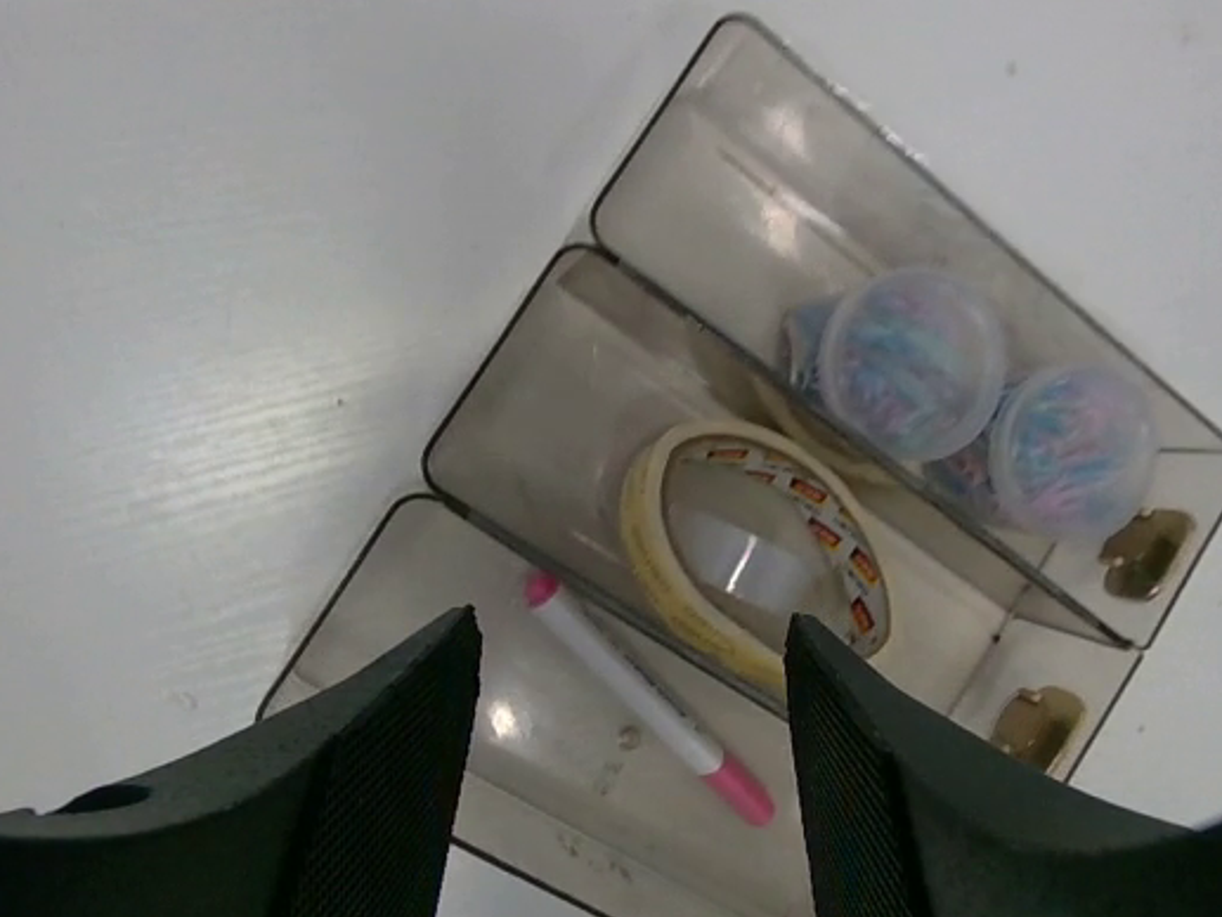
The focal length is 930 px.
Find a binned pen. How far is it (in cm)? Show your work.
Pixel: (625, 698)
Opposite edges: (527, 580), (770, 819)
Size in the image = sqrt((770 - 527)^2 + (819 - 580)^2) = 341 px
True size: about 12.3 cm
Distance = focal length * true size / size in the image = 930 * 12.3 / 341 = 33.5 cm
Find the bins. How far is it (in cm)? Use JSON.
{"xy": [693, 138], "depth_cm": 31.0}
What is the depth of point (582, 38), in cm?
29.7
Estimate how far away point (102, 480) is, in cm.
27.3
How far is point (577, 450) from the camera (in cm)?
30.9
